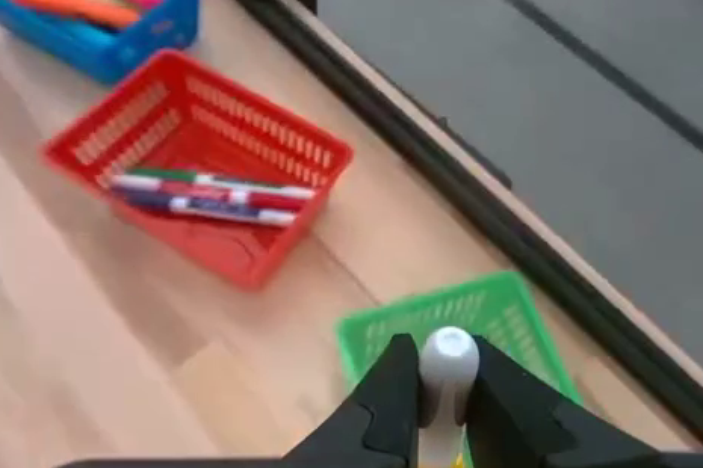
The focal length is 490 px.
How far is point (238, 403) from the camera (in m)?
0.293
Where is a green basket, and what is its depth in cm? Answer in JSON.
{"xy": [486, 305], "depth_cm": 30.5}
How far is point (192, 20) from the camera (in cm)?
38.7
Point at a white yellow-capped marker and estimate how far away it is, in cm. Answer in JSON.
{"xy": [448, 355], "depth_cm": 8.7}
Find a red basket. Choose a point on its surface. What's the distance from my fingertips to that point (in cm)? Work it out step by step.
Where the fingertips would meet: at (438, 351), depth ~ 10.9 cm
Red basket: at (180, 121), depth ~ 36.1 cm
Forward = object depth - fingertip depth = 36.1 - 10.9 = 25.2 cm
Right of the fingertips ~ -16.6 cm
Down from the fingertips ~ -12.7 cm
Distance = sqrt(forward**2 + right**2 + down**2) = sqrt(25.2**2 + (-16.6)**2 + (-12.7)**2) = 32.7 cm
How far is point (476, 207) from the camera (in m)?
0.355
